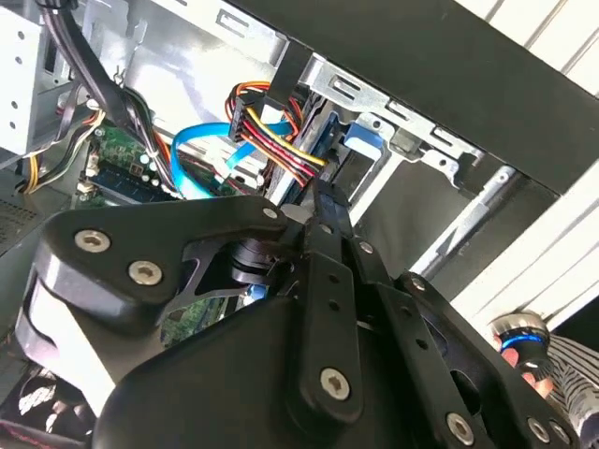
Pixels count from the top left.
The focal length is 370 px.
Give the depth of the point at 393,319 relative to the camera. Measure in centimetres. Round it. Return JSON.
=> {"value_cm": 9}
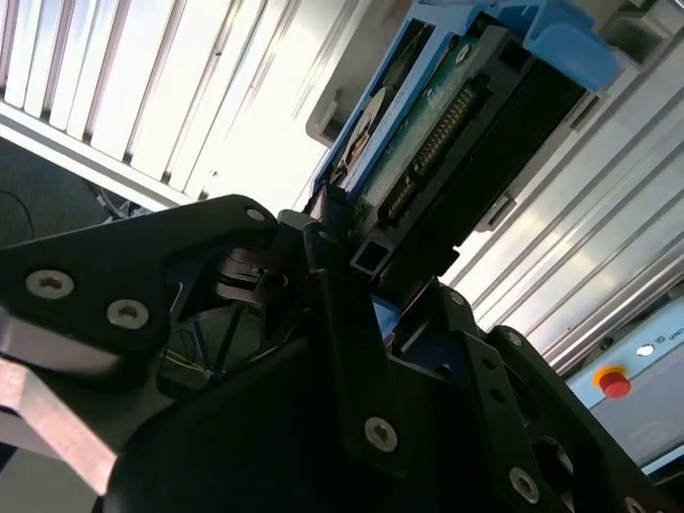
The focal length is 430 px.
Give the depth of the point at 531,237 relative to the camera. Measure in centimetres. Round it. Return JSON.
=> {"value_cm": 44}
